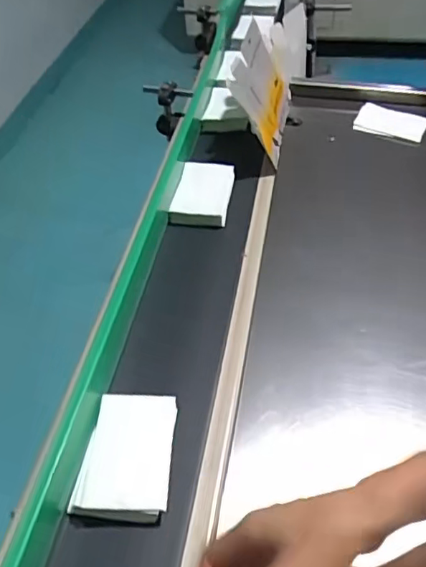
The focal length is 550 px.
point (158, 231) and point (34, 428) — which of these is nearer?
point (158, 231)

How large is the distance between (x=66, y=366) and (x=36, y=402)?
0.100m

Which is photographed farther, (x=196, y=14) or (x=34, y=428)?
(x=34, y=428)

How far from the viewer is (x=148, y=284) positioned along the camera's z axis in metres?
0.729

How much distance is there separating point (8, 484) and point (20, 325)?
339mm

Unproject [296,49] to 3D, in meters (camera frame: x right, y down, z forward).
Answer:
(0.145, -0.406, 0.935)

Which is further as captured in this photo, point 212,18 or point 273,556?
point 212,18

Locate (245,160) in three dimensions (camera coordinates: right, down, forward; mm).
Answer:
(51, -192, 846)

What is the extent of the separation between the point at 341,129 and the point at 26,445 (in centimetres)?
94.0

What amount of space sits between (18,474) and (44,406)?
0.148 metres

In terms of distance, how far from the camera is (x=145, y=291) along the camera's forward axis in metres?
0.732

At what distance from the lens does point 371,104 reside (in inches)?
34.42

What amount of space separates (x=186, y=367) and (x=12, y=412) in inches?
25.90

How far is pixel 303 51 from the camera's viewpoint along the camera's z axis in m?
0.964

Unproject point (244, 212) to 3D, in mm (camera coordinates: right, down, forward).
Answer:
(42, -94, 719)

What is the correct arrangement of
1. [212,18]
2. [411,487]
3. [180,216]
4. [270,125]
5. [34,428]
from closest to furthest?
[411,487], [180,216], [270,125], [212,18], [34,428]

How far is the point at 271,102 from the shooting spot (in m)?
0.834

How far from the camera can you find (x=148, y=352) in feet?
2.420

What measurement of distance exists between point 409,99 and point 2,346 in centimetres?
97.3

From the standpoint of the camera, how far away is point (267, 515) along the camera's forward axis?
376 millimetres

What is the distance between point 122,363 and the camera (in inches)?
28.58

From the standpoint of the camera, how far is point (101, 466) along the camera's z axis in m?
0.467

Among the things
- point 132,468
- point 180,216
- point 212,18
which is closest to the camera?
point 132,468
